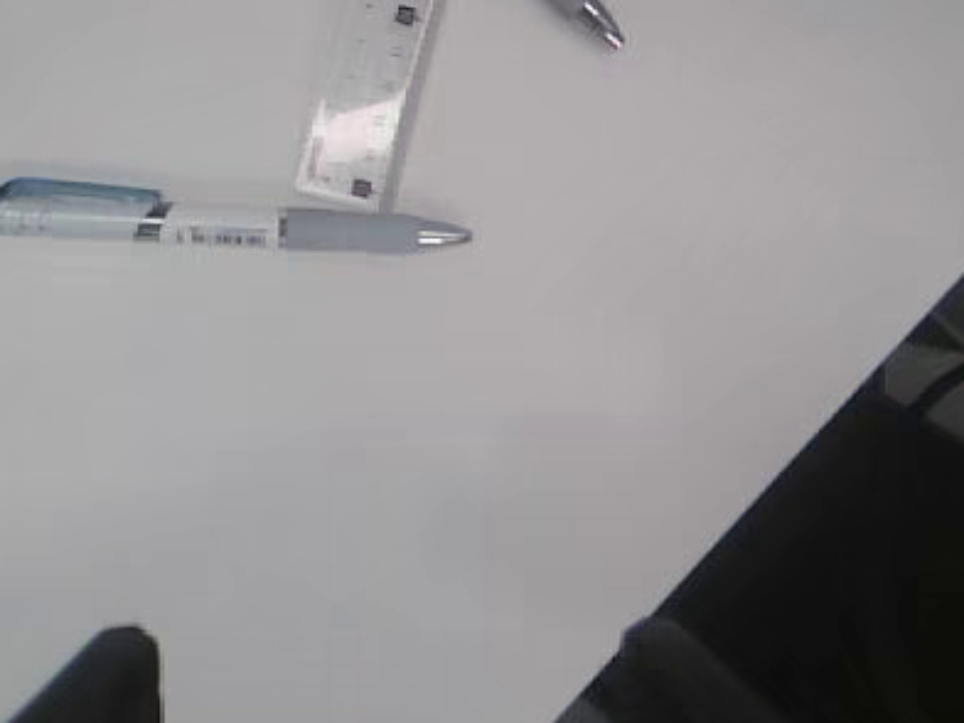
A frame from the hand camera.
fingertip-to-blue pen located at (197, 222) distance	9.3 inches
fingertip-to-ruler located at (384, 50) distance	10.2 inches
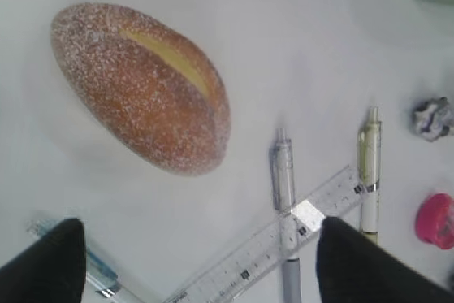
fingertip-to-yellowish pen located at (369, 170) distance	8.5 inches
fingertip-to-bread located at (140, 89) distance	3.4 inches
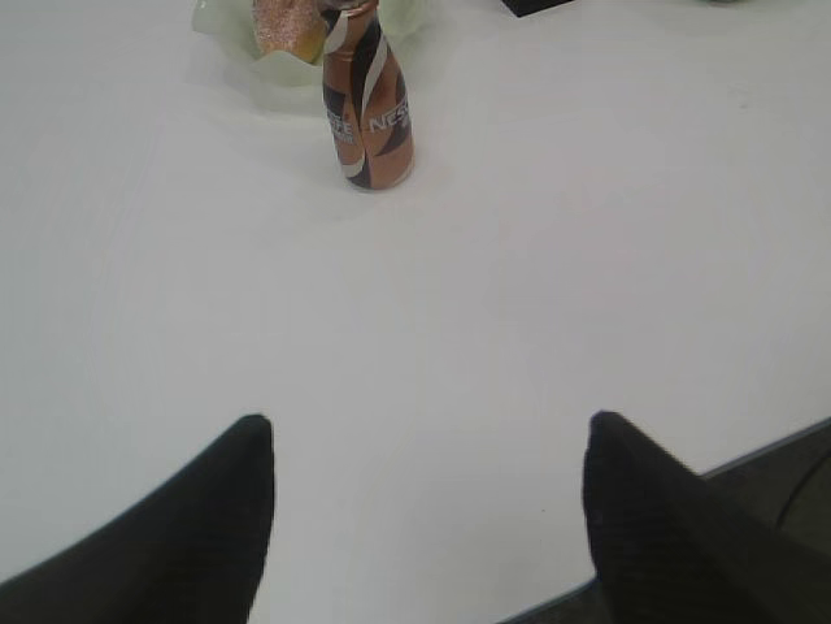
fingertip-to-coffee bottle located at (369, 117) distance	13.5 inches
